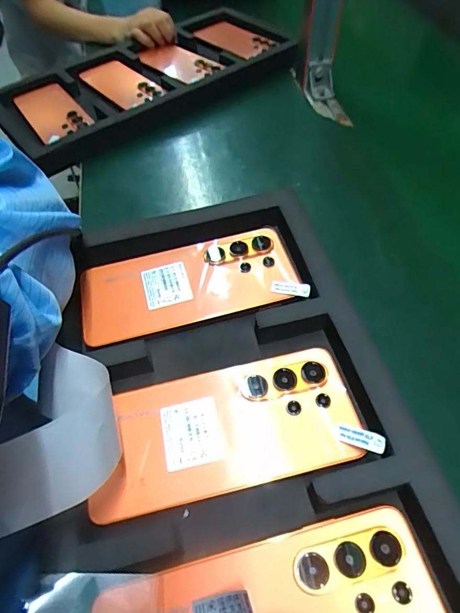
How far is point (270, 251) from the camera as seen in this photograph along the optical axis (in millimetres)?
334

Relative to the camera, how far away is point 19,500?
0.20m

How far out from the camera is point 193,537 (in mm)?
233

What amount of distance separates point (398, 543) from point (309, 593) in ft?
0.18

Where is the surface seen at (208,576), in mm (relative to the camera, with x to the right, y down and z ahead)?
(-11, 141, 211)

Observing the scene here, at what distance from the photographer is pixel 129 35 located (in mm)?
682

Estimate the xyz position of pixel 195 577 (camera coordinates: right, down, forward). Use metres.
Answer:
(-0.018, 0.142, 0.211)

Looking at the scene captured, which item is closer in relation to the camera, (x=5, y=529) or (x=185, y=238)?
(x=5, y=529)

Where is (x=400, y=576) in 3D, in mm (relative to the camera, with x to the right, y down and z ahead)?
(87, 138, 206)

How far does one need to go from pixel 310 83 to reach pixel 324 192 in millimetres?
251

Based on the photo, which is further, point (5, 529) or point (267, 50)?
point (267, 50)

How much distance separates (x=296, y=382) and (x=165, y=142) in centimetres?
42.7

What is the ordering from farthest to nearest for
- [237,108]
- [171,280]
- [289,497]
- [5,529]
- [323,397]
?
[237,108], [171,280], [323,397], [289,497], [5,529]

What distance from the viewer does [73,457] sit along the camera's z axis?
201 millimetres

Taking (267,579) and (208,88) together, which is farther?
(208,88)

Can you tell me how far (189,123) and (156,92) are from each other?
83 millimetres

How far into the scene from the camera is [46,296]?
0.23 meters

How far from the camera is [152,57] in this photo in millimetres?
669

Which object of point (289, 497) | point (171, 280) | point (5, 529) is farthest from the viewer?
point (171, 280)

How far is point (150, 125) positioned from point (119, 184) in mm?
109

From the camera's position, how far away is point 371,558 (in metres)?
0.21

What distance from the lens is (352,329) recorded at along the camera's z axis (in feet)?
0.91

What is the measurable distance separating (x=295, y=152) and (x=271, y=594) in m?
0.48
